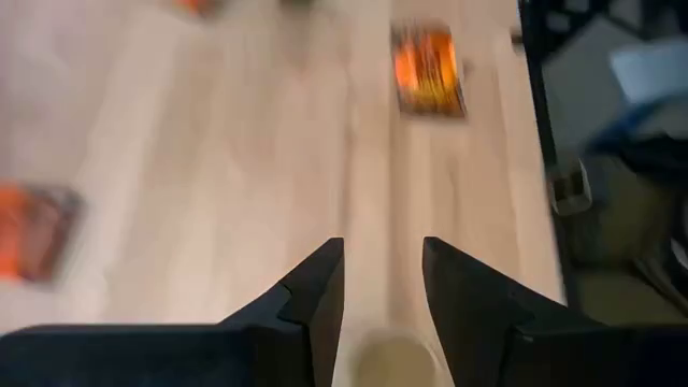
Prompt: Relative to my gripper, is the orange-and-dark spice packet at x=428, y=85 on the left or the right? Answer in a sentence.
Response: Relative to the gripper, the orange-and-dark spice packet at x=428, y=85 is on the right.

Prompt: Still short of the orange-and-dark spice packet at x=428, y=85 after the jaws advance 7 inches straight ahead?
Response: yes

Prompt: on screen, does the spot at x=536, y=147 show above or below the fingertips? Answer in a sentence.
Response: The spot at x=536, y=147 appears above the fingertips in the picture.

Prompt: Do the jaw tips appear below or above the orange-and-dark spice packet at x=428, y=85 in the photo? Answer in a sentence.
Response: In the photo, the jaw tips are below the orange-and-dark spice packet at x=428, y=85.

